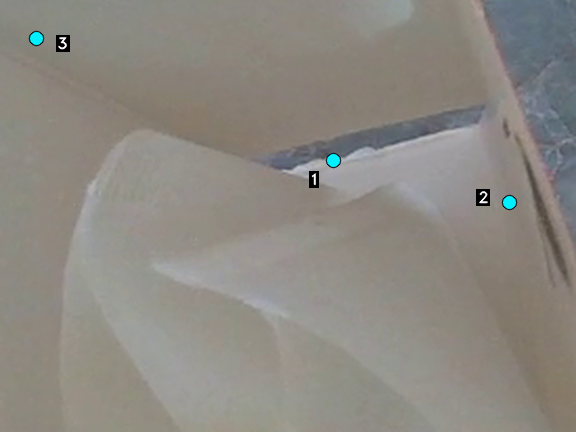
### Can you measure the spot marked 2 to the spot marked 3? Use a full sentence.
Between the spot marked 2 and the spot marked 3, the distance is 12.7 centimetres.

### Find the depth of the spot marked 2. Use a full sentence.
In this image, the depth of the spot marked 2 is roughly 18.5 centimetres.

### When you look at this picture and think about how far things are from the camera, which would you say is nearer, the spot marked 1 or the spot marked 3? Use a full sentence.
When the spot marked 1 and the spot marked 3 are compared by distance to the camera, the closer is the spot marked 3.

